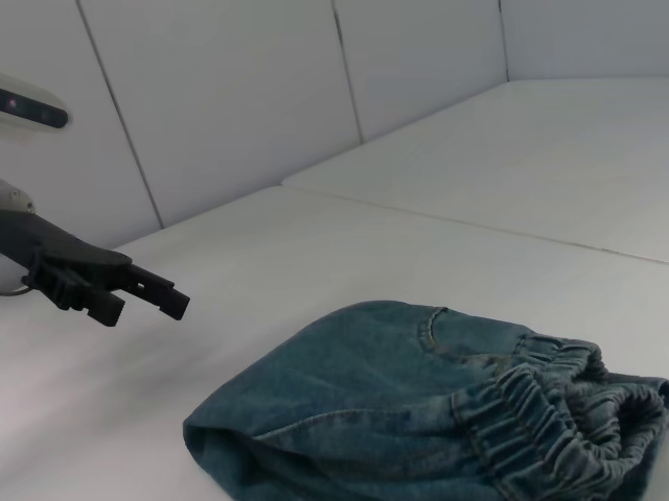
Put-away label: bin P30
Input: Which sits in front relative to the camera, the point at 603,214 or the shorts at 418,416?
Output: shorts at 418,416
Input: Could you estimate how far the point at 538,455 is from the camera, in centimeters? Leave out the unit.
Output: 29.6
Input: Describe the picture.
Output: A crumpled blue garment with a gathered elastic band lies on a white surface, with a black gripper reaching in from the left.
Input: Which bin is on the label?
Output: Bin P30
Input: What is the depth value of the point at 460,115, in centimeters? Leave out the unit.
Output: 114.7
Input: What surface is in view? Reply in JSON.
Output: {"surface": "smooth white tabletop"}
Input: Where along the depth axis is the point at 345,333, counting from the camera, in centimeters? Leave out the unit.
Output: 46.1
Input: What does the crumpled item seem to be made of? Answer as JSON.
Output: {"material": "denim"}
